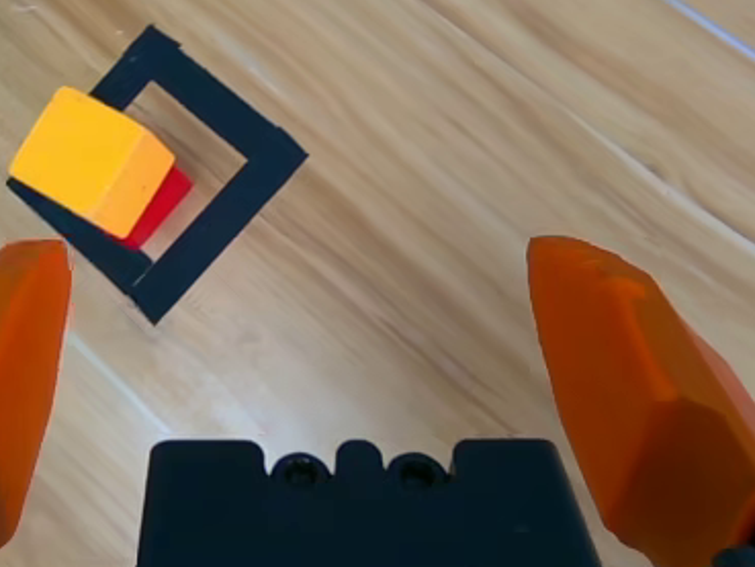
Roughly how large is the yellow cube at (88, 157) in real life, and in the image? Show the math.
Actual size ≈ 5.1 cm
Endpoints: (35, 126), (153, 196)
Size in the image = √((153 − 35)² + (196 − 126)²) = 137 px
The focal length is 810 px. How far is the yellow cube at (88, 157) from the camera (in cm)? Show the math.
Depth = focal length × actual size ÷ size in the image = 810 × 5.1 ÷ 137 = 30.2 cm
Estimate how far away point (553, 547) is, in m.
0.072
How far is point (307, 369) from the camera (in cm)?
34.0
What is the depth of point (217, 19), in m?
0.380
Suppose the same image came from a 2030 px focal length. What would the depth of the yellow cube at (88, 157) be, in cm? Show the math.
Depth = focal length × actual size ÷ size in the image = 2030 × 5.1 ÷ 137 = 75.6 cm
